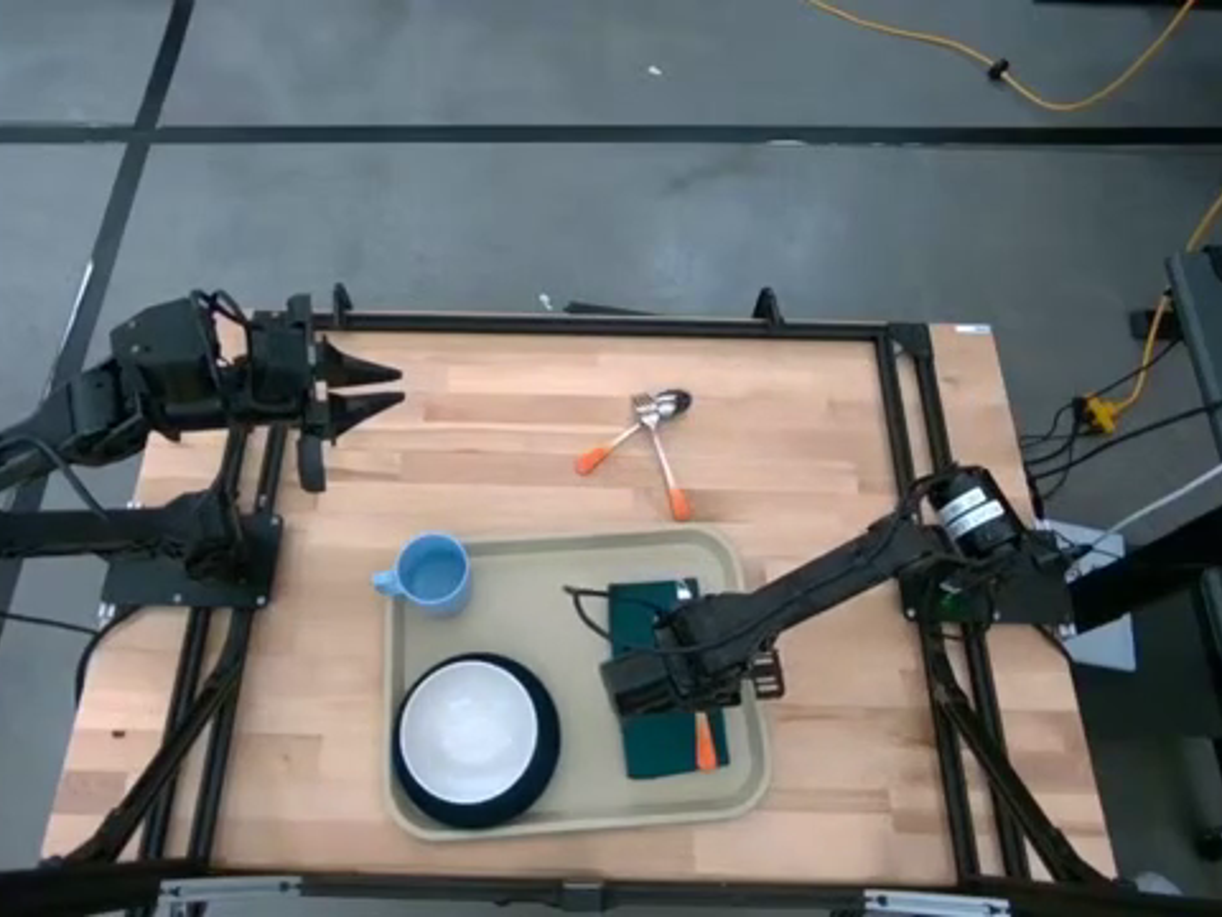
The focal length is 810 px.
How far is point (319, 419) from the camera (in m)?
0.71
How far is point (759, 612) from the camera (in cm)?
71.1
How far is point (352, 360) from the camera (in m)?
0.75
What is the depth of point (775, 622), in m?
0.70
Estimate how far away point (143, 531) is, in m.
0.88
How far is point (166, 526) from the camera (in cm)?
89.6
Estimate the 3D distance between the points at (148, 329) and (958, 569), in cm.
67.8
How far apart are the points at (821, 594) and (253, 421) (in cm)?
51.5
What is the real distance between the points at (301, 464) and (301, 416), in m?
0.06
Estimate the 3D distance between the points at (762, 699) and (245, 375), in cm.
61.4
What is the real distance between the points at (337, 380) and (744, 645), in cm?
44.5
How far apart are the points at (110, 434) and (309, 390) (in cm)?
16.3
